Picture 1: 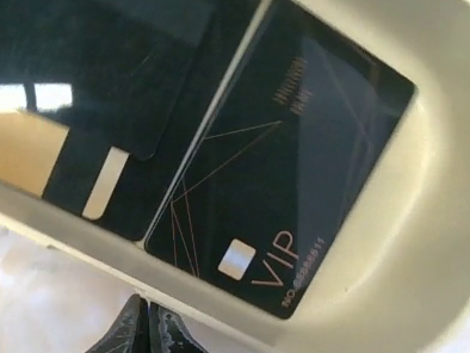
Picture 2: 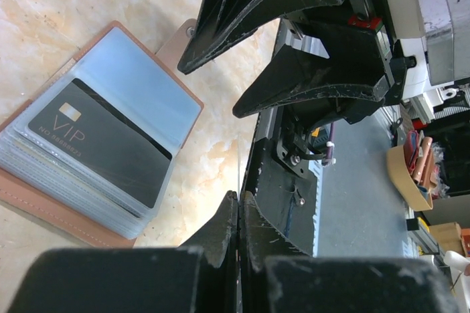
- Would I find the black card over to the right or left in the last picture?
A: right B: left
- B
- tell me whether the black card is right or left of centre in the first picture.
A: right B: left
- A
